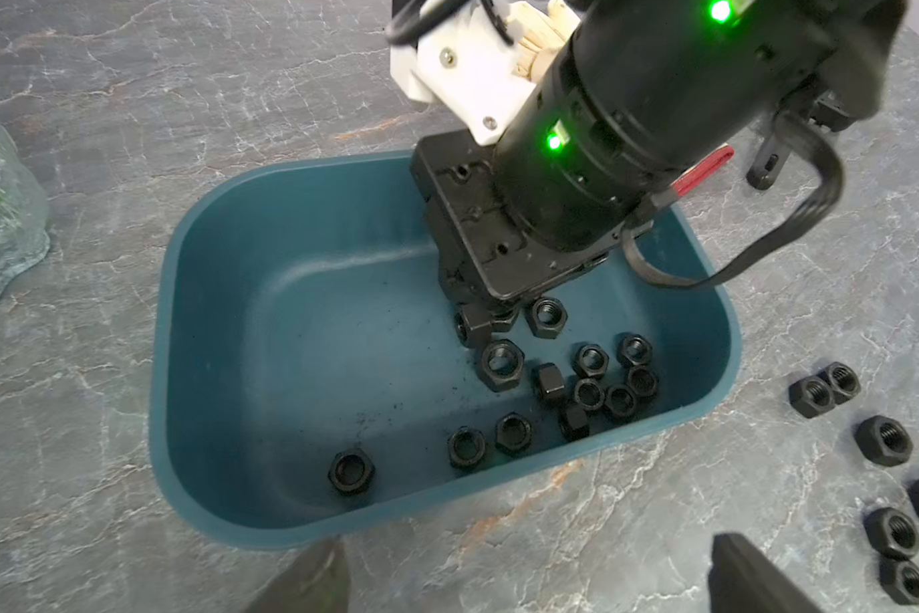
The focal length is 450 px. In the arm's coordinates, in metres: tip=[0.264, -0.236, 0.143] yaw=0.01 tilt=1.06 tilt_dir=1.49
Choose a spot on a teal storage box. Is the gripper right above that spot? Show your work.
Teal storage box: pixel (307, 338)
Going straight down, the gripper lands at: (476, 589)
Error right in the picture ≈ -0.098 m
Error up in the picture ≈ 0.109 m
Picture right, in the arm's axes = (cos(yaw), sin(yaw)) = (cos(0.01), sin(0.01)) = (1.000, 0.010)
Picture up, in the arm's axes = (-sin(yaw), cos(yaw)) = (-0.010, 1.000)
Move = error right · picture right + error up · picture up = -0.098 · (1.000, 0.010) + 0.109 · (-0.010, 1.000) = (-0.099, 0.108) m
Target = tip + move = (0.264, -0.236) + (-0.099, 0.108) = (0.165, -0.128) m
Length of the move = √((-0.099)² + 0.108²) = 0.147 m
Lined up (within 0.02 m)? 0.147 ≥ 0.02, so no
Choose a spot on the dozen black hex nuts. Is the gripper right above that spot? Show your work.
Dozen black hex nuts: pixel (588, 386)
Going straight down, the gripper lands at: (476, 589)
Error right in the picture ≈ 0.057 m
Error up in the picture ≈ 0.090 m
Picture right, in the arm's axes = (cos(yaw), sin(yaw)) = (cos(0.01), sin(0.01)) = (1.000, 0.010)
Picture up, in the arm's axes = (-sin(yaw), cos(yaw)) = (-0.010, 1.000)
Move = error right · picture right + error up · picture up = 0.057 · (1.000, 0.010) + 0.090 · (-0.010, 1.000) = (0.056, 0.091) m
Target = tip + move = (0.264, -0.236) + (0.056, 0.091) = (0.320, -0.145) m
Length of the move = √(0.056² + 0.091²) = 0.107 m
Lined up (within 0.02 m)? 0.107 ≥ 0.02, so no
